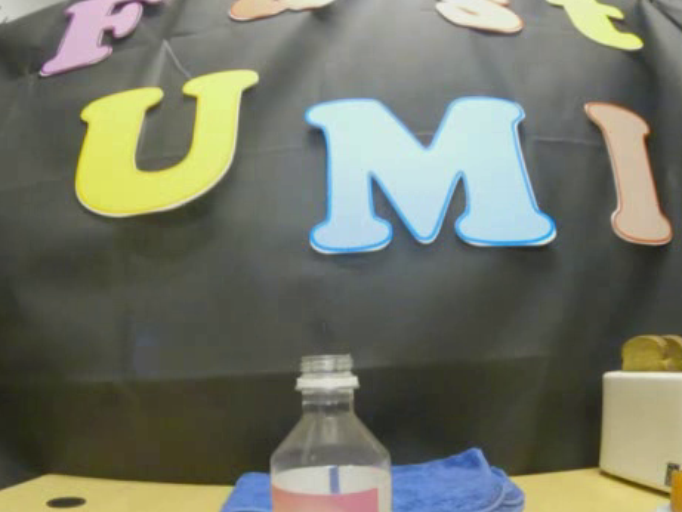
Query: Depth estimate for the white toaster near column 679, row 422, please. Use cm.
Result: 42.0 centimeters
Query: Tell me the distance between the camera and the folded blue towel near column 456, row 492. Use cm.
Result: 48.5 centimeters
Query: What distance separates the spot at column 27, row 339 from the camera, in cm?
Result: 68.6 centimeters
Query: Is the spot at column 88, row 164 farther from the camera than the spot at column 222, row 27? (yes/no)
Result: no
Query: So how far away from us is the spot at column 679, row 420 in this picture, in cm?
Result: 42.0 centimeters
